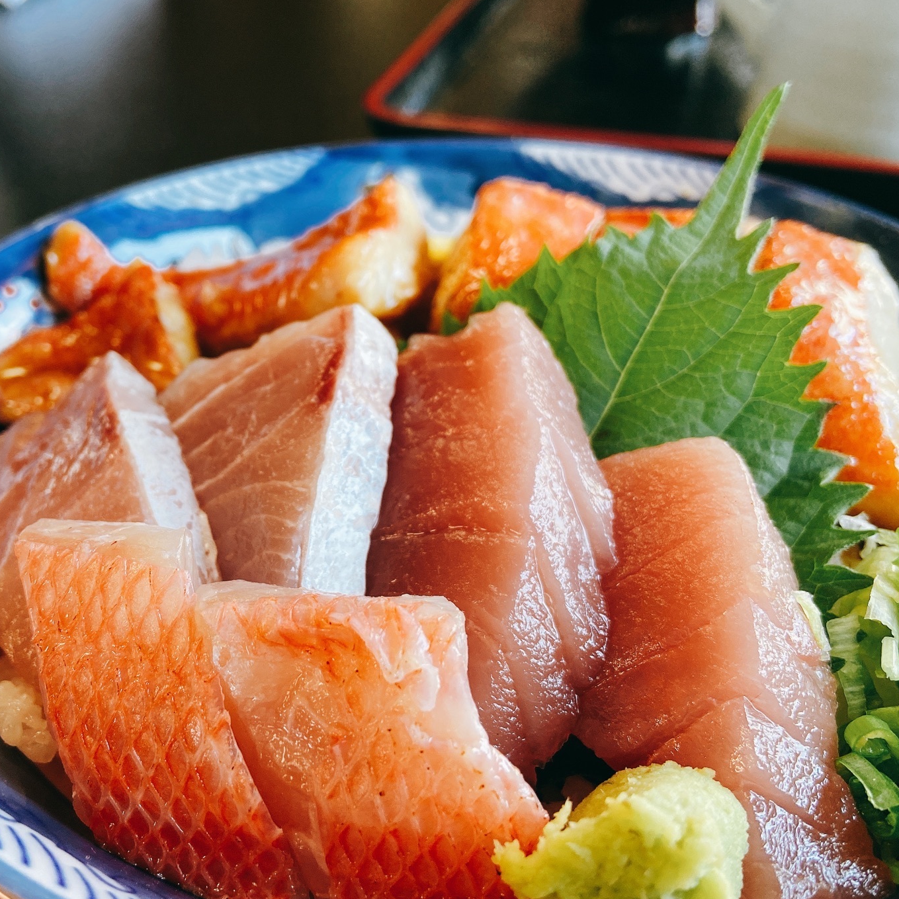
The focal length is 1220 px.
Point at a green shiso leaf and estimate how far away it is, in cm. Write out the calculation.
Pixel: (698, 356)
Edges: (614, 230), (858, 588)
Apparent size = sqrt((858 - 614)^2 + (588 - 230)^2) = 433 px
Physical size ≈ 6.0 cm
Depth = focal length * physical size / apparent size = 1220 * 6.0 / 433 = 16.9 cm
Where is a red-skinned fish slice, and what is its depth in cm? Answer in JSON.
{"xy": [149, 715], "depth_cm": 12.4}
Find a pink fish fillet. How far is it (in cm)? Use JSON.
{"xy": [725, 675], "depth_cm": 12.6}
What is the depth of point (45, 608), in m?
0.13
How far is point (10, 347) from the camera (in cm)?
20.1
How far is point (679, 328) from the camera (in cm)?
17.1
